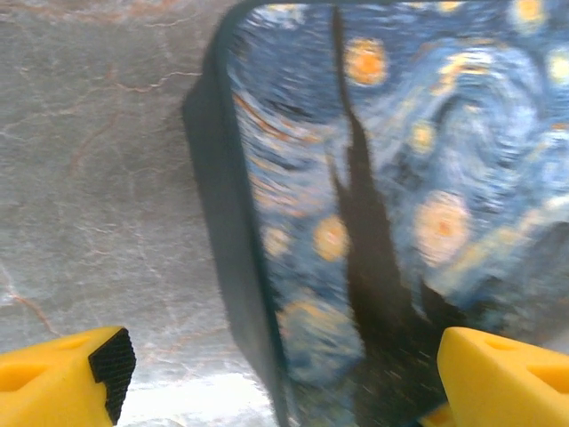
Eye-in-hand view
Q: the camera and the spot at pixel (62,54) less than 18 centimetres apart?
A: yes
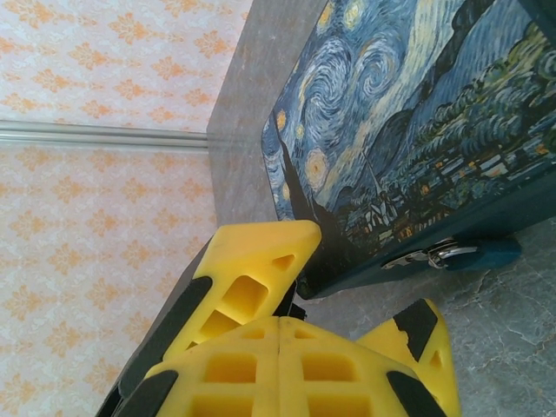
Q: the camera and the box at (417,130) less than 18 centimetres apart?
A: yes
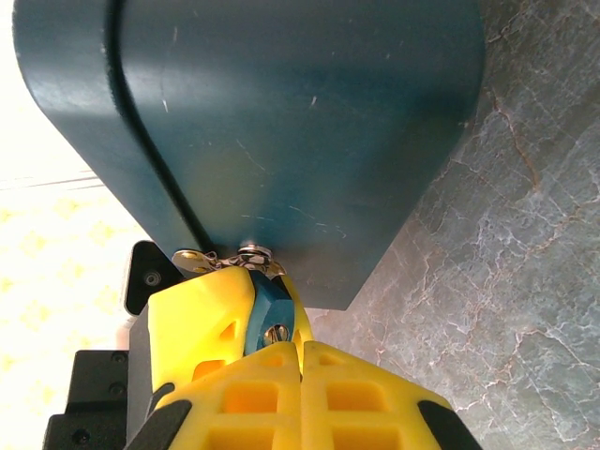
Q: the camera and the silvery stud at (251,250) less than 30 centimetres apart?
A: yes
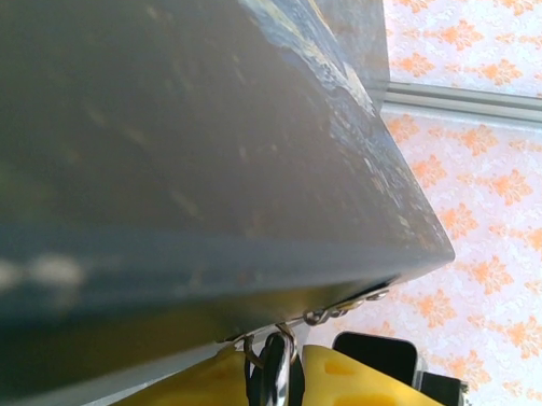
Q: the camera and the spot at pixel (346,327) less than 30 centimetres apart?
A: no
